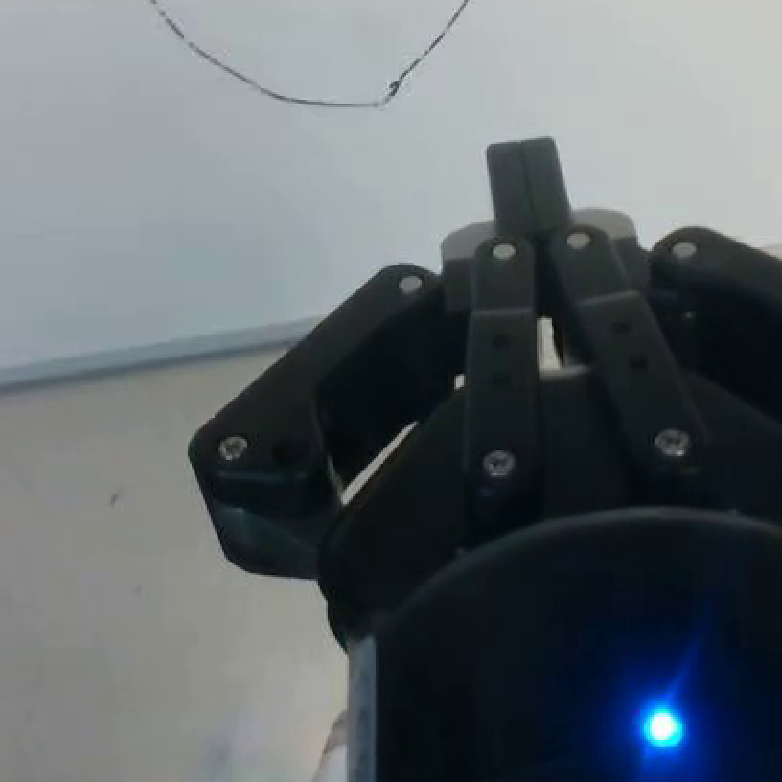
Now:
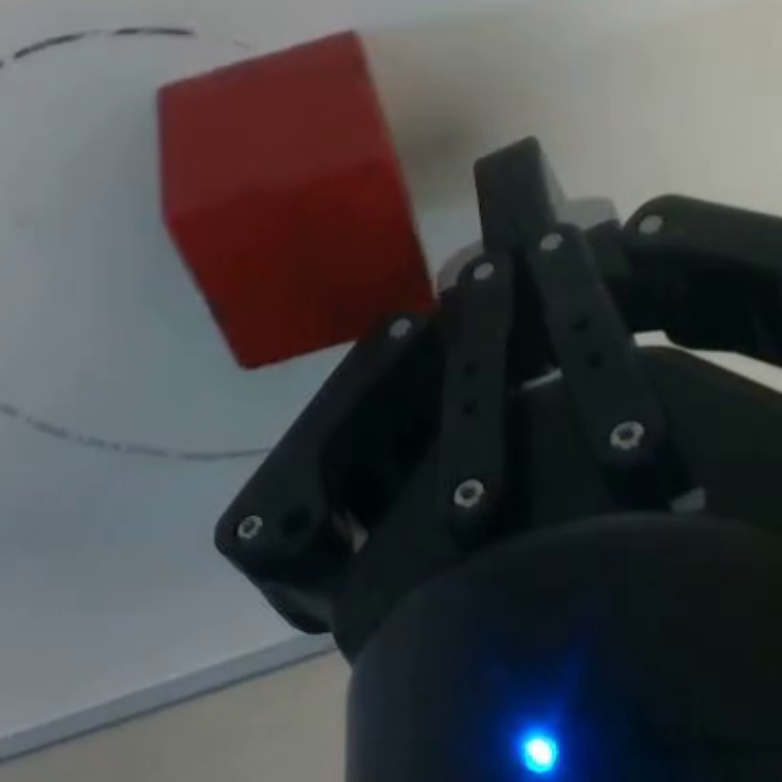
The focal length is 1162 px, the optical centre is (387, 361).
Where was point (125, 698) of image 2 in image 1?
[129, 350]
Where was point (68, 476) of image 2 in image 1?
[168, 85]
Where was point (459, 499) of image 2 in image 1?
moved
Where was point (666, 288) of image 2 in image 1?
moved
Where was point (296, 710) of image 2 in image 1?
hidden
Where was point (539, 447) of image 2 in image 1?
moved
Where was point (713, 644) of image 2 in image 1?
on the gripper
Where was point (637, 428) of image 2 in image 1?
moved
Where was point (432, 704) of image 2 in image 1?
on the gripper
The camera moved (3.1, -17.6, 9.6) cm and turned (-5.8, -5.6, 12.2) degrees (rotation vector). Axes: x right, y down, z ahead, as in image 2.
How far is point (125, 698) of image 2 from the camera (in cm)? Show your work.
Match in image 1: (129, 350)
Lens distortion: small
With the camera's turn undone = (129, 350) rotated by (5.8, 5.6, -12.2) degrees = (236, 276)
Shift in y = 276 - 698 = -422 px
Pixels from centre = 276 - 361 = -85 px
Depth = (focal length * move down - pixels from centre * move ahead) / shift = (1162 * (-17.6) - (-85) * 9.6) / (-422) = (-20451.2 - (-816)) / (-422) = -19635.2 / (-422) = 46.5 cm
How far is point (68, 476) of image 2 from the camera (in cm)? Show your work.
Match in image 1: (168, 85)
Lens distortion: small
With the camera's turn undone = (168, 85) rotated by (5.8, 5.6, -12.2) degrees = (212, 5)
Shift in y = 5 - 476 = -471 px
Pixels from centre = 5 - 361 = -356 px
Depth = (focal length * move down - pixels from centre * move ahead) / shift = (1162 * (-17.6) - (-356) * 9.6) / (-471) = (-20451.2 - (-3417.6)) / (-471) = -17033.6 / (-471) = 36.2 cm
